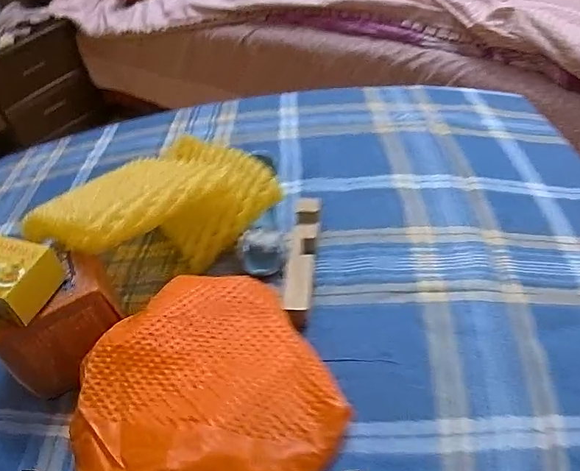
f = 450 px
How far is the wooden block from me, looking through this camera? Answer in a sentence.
It's 19.6 centimeters away.
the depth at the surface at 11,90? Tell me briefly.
About 144.7 centimeters.
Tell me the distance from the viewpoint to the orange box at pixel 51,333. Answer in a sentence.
Its depth is about 14.9 centimeters.
